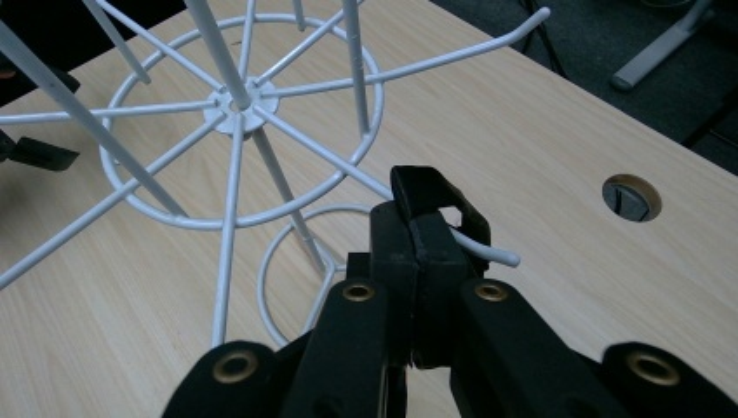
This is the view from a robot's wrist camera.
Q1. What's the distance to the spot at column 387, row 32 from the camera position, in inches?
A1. 18.2 inches

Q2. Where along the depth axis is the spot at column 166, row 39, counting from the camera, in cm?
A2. 47.8 centimetres

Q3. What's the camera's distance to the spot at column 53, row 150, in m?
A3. 0.313 metres

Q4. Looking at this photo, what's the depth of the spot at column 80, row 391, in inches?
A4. 11.3 inches

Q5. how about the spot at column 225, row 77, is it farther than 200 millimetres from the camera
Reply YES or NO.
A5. NO

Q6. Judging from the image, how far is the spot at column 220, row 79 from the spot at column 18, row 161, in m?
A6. 0.207 metres

